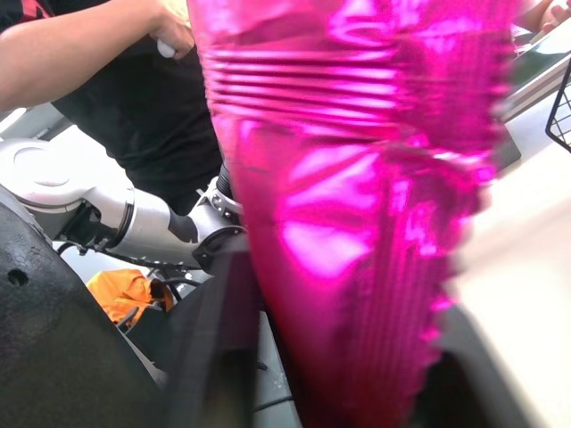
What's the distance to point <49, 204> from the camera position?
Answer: It's roughly 27.3 cm from the lens.
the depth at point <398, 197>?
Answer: 5.8 cm or so.
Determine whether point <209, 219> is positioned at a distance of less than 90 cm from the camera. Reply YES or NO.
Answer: YES
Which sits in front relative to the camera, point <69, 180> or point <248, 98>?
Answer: It's point <248, 98>.
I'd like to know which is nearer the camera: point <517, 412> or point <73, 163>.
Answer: Point <517, 412>, I think.
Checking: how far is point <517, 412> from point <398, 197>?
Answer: Estimated: 3.7 cm.
